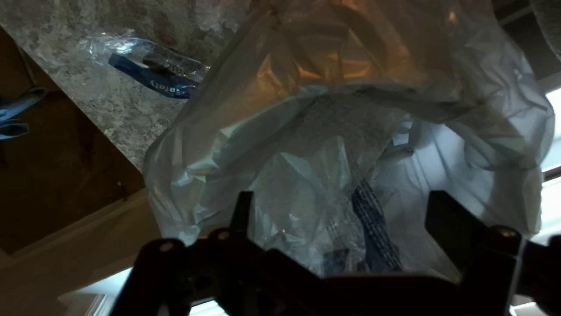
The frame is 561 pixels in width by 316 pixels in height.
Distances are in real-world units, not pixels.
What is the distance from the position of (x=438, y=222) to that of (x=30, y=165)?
139.0 cm

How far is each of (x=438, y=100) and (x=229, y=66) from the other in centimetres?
12.5

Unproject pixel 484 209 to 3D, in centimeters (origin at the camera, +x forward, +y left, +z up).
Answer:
(22.4, -14.0, -3.4)

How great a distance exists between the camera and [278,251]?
0.099m

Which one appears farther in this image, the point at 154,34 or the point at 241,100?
the point at 154,34

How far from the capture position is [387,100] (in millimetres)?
175

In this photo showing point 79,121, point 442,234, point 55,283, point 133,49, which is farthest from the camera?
point 79,121

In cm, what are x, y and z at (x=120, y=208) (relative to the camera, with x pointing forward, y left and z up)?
(123.0, 62.3, -18.3)

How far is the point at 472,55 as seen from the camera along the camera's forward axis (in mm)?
158

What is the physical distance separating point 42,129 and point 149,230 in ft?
1.692

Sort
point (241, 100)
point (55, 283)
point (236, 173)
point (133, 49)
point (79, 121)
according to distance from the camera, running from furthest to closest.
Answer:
point (79, 121) > point (55, 283) > point (133, 49) > point (236, 173) > point (241, 100)

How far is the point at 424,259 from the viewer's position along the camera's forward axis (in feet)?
0.853

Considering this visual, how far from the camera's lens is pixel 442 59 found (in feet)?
0.500

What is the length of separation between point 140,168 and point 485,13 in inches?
19.11

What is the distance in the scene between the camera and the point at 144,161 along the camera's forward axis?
0.252 meters

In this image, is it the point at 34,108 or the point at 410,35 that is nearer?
the point at 410,35

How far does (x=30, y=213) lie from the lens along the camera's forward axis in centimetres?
129.2

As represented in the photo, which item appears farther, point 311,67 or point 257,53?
point 257,53

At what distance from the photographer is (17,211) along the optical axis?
50.57 inches

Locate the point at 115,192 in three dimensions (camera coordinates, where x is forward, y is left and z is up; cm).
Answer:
(122.8, 63.8, -12.1)

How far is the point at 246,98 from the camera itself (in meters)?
0.167

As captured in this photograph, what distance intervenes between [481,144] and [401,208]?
0.109 m

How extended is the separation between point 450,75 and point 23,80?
3.395 ft
